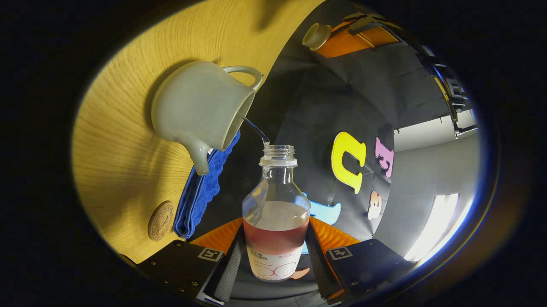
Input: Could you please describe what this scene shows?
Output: A wide-angle view shows a gripper with orange fingers around a clear bottle partly filled with pink liquid, while a pale pitcher-like vessel lies on its side on a wooden surface or is tilted above it. A blue cloth and a round wooden-looking disc are nearby. On the dark surface to the right are colourful letter shapes, including a yellow one and a pink one.
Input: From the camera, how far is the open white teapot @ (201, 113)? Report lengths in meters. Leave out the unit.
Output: 0.078
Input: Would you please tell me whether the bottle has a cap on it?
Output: No, the bottle's threaded neck is uncovered.
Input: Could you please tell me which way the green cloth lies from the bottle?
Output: The cloth is actually blue, and it lies to the left of the bottle.
